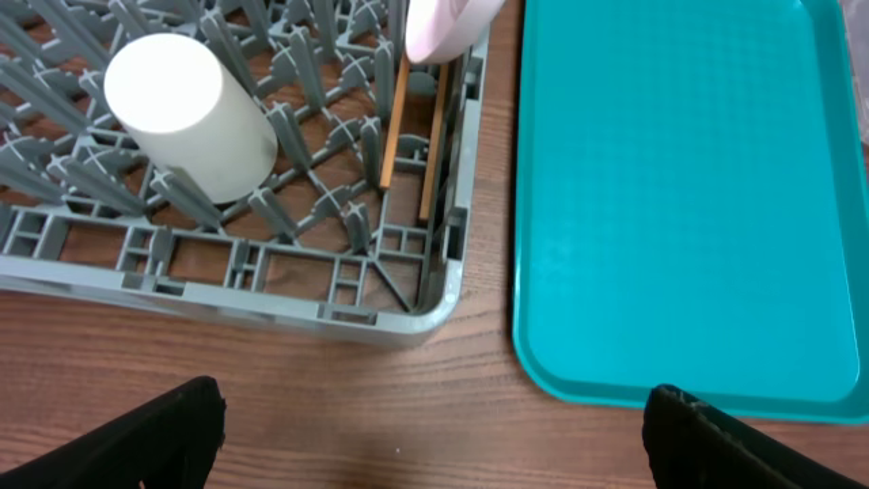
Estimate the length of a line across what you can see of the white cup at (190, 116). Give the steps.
Physical size ≈ 6.0 cm
Edge pixels: (147, 153), (234, 79)
Size in pixels = √((234 − 147)² + (153 − 79)²) = 114 px
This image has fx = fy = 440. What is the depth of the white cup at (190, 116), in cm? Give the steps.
Distance from the camera = focal length × physical size / size in pixels = 440 × 6.0 / 114 = 23.2 cm
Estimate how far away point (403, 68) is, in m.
0.332
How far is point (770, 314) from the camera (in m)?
0.350
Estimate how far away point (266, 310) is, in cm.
21.4
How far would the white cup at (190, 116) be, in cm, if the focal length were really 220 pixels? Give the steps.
Distance from the camera = focal length × physical size / size in pixels = 220 × 6.0 / 114 = 11.6 cm
